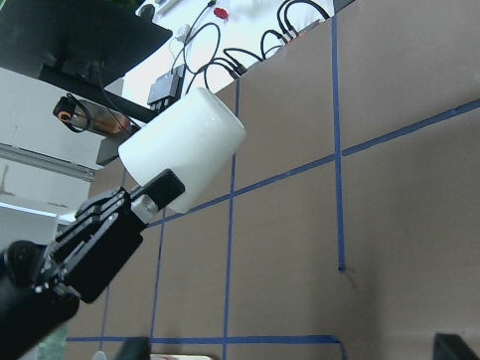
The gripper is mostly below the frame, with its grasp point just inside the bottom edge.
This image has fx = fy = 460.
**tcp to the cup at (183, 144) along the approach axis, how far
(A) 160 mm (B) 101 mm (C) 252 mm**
(C) 252 mm

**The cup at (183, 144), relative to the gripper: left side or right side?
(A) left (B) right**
(A) left

